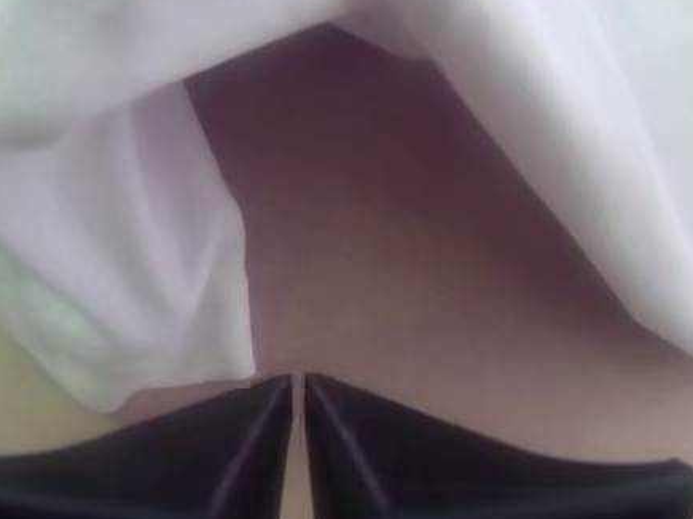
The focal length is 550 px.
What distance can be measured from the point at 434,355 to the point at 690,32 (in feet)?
0.54

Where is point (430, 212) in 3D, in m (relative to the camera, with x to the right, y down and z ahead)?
(0.024, -0.013, 0.153)

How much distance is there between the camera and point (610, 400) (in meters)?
0.15

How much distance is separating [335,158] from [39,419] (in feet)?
0.38

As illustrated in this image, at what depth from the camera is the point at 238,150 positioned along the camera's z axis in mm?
152

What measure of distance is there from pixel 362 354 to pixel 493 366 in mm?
37

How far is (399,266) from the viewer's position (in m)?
0.15

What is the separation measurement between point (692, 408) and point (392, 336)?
0.343 feet

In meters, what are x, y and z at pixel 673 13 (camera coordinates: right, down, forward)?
(0.132, -0.095, 0.173)

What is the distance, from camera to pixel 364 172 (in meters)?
0.15

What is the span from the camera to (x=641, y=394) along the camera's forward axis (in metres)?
0.15

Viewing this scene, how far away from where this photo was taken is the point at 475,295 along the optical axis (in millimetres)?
150

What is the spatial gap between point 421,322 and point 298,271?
1.42 inches

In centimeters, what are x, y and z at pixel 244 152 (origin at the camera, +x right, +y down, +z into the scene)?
(-2.9, -3.1, 15.2)

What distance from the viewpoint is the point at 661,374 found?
0.489 ft

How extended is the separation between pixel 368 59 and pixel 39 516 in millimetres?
153

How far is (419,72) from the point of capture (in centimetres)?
16.0

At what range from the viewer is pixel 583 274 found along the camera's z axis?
15.3 centimetres
